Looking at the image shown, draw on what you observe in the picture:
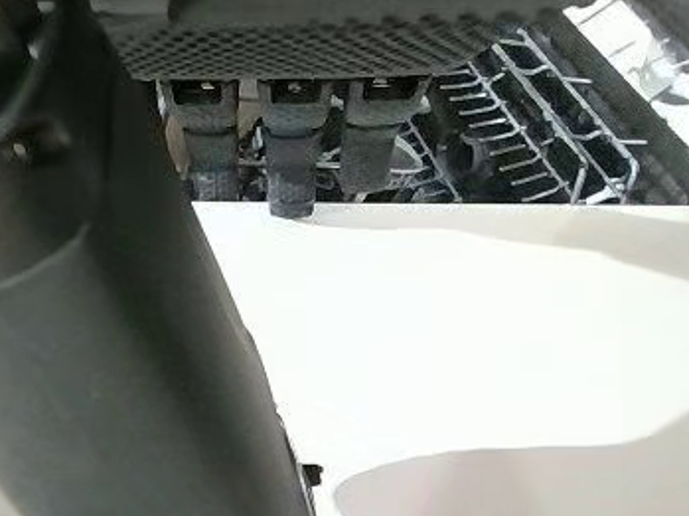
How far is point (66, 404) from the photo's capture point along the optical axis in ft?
0.189

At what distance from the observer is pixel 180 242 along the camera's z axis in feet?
0.213

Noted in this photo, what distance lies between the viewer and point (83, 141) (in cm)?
5.2

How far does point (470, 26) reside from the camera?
0.257 feet

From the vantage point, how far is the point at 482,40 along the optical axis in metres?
0.085

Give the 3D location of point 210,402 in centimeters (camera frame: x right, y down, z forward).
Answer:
(-1.6, 1.7, 7.0)

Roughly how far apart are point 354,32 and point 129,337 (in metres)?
0.046

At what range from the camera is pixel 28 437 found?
0.059 meters

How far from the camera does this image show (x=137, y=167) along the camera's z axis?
0.059 metres

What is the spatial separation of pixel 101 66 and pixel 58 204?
0.57 inches

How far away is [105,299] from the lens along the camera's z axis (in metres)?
0.055

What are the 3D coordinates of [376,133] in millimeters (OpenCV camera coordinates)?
(7, -29, 151)

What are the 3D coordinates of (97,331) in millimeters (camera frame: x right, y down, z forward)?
(-24, 7, 56)

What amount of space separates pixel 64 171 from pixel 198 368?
27 mm

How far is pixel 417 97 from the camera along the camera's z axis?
0.146 m

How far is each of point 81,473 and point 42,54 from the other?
0.044 m
